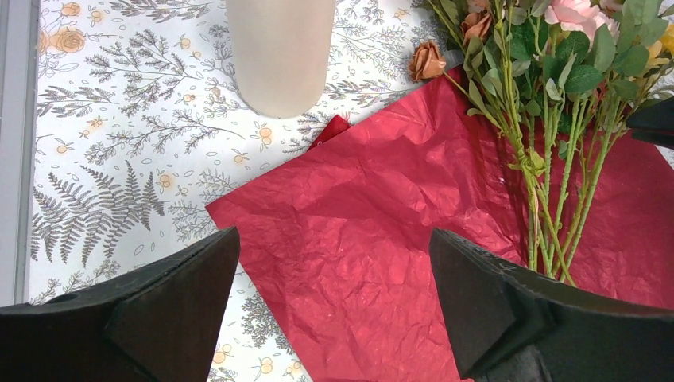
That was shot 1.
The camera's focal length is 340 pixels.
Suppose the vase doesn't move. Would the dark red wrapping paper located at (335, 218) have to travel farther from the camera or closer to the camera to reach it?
closer
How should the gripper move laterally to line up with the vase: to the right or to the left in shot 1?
left
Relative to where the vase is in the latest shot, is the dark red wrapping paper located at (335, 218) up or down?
down
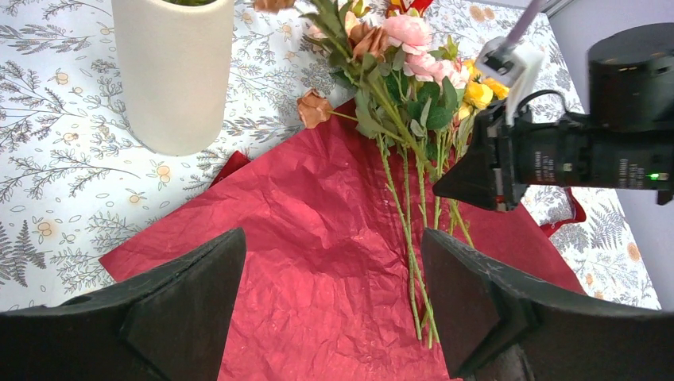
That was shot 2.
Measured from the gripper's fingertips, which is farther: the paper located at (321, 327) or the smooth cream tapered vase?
the paper
